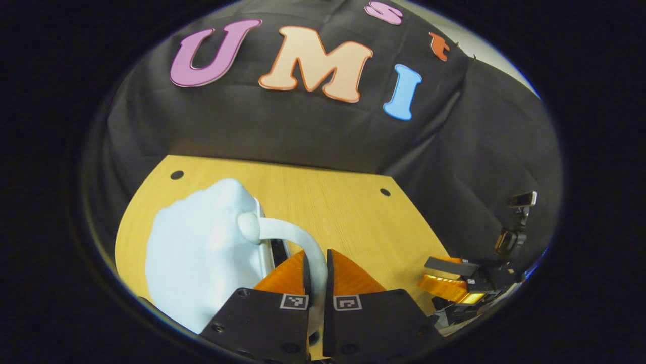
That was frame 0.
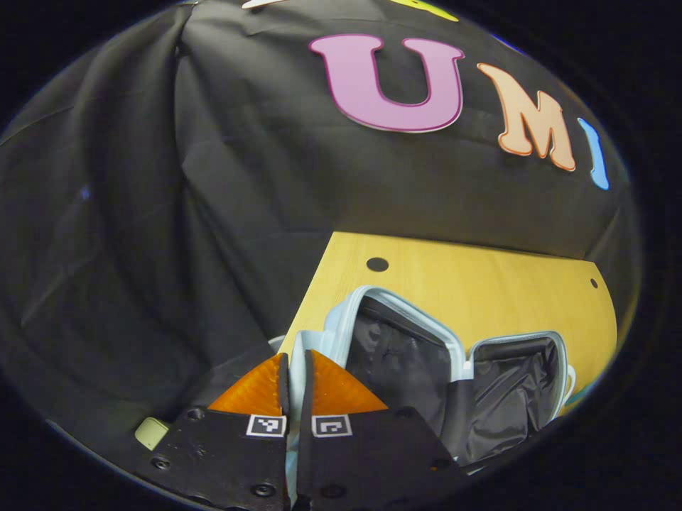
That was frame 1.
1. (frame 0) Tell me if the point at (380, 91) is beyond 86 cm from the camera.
No
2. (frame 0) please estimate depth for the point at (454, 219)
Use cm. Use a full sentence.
The range from the camera to the point at (454, 219) is 69.7 cm.
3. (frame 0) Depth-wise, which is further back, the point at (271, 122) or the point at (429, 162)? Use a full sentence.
Ranking the point at (271, 122) and the point at (429, 162) by depth, the farther comes out as the point at (429, 162).
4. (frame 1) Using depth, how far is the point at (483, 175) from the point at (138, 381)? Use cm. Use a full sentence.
Between the point at (483, 175) and the point at (138, 381), the distance is 107.7 cm.
